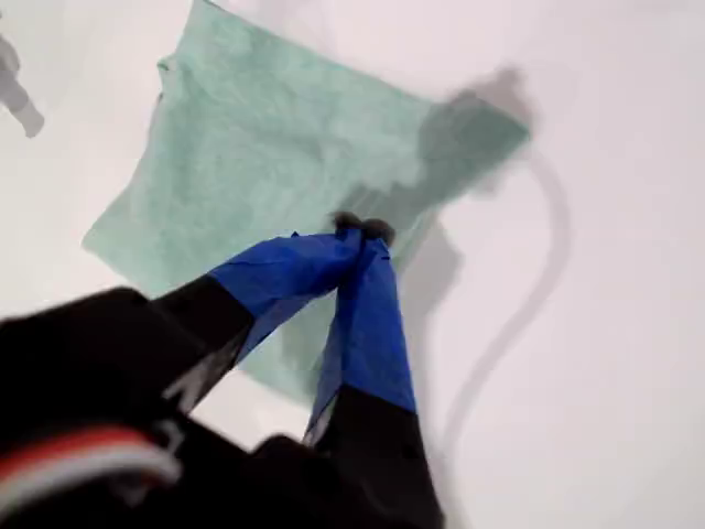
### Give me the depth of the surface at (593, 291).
26.7 cm

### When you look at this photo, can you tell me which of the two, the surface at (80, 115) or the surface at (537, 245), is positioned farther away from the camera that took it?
The surface at (80, 115)

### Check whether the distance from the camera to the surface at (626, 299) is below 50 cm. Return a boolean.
True

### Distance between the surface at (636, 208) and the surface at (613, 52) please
6.9 cm

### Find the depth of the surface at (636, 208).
24.6 cm

